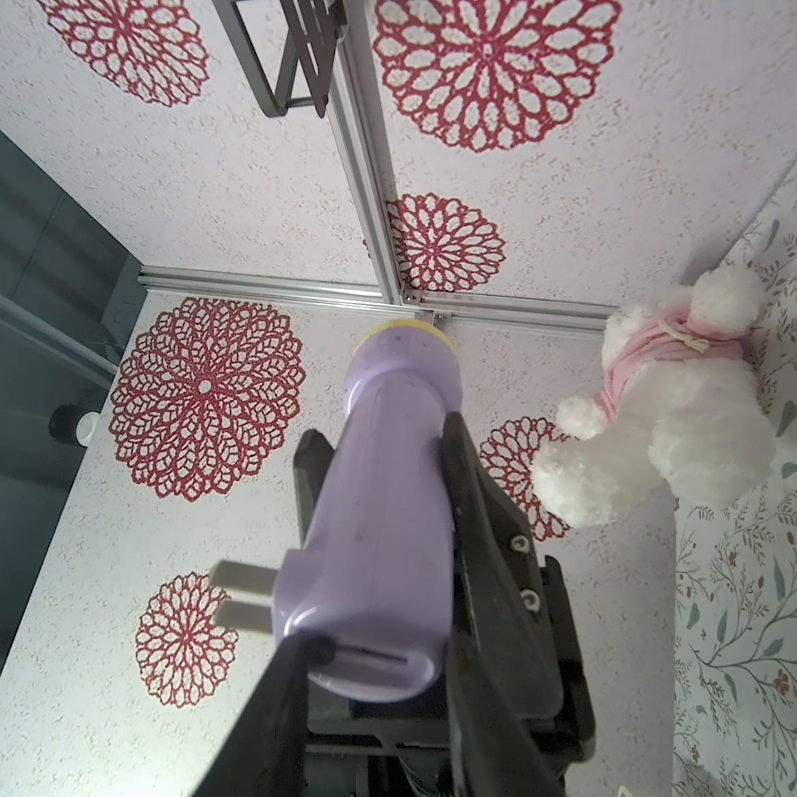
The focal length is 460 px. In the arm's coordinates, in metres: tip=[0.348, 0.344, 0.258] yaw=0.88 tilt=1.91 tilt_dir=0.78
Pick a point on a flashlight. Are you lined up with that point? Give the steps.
Flashlight: at (387, 498)
Spot straight below the gripper: (380, 664)
Error right in the picture: about 0.023 m
Error up in the picture: about -0.023 m (measured parallel to the ground, though from here the point appears above the landing spot)
Picture right, in the arm's axes = (cos(yaw), sin(yaw)) = (cos(0.88), sin(0.88)) = (0.637, 0.771)
Picture up, in the arm's axes = (-sin(yaw), cos(yaw)) = (-0.771, 0.637)
Move = error right * picture right + error up * picture up = 0.023 * (0.637, 0.771) + (-0.023) * (-0.771, 0.637) = (0.032, 0.003) m
Target = tip + move = (0.348, 0.344) + (0.032, 0.003) = (0.380, 0.347) m
Length of the move = sqrt(0.032^2 + 0.003^2) = 0.032 m
Lined up (within 0.02 m)? 0.032 >= 0.02, so no
